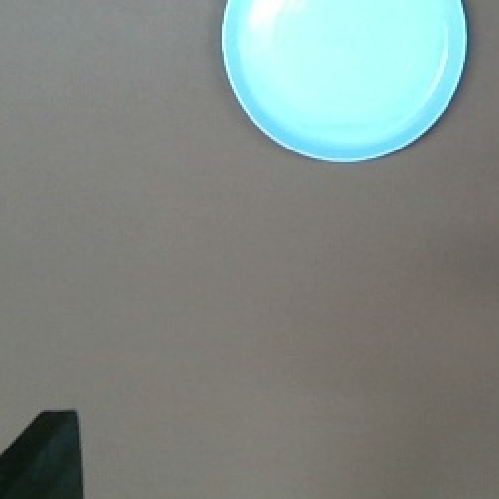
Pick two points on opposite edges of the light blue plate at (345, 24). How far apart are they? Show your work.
Physical span ≈ 18.5 cm
Edges: (222, 38), (466, 38)
Span in the image = 466 - 222 = 244 px
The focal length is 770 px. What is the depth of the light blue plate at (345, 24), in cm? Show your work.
Depth = focal length × physical span / span in the image = 770 × 18.5 / 244 = 58.4 cm
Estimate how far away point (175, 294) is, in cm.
63.3
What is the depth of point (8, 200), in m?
0.626
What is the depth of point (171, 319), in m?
0.636
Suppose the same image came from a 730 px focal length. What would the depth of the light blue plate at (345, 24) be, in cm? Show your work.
Depth = focal length × physical span / span in the image = 730 × 18.5 / 244 = 55.3 cm
